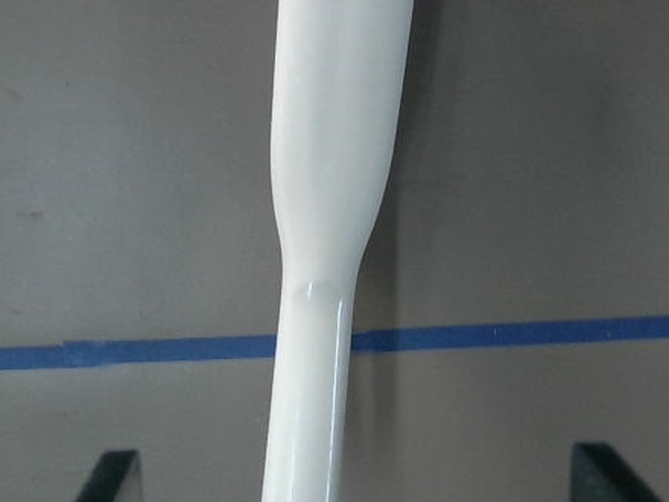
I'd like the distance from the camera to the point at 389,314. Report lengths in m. The camera is 0.288 m from the point at 389,314.
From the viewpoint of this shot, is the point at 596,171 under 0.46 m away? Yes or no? Yes.
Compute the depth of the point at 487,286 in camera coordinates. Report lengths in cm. 28.8 cm or so.
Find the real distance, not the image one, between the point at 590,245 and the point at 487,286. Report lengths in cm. Looks like 4.4 cm.
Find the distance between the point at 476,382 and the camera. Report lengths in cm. 30.0 cm or so.
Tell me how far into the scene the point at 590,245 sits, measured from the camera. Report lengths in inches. The point at 590,245 sits about 11.2 in away.
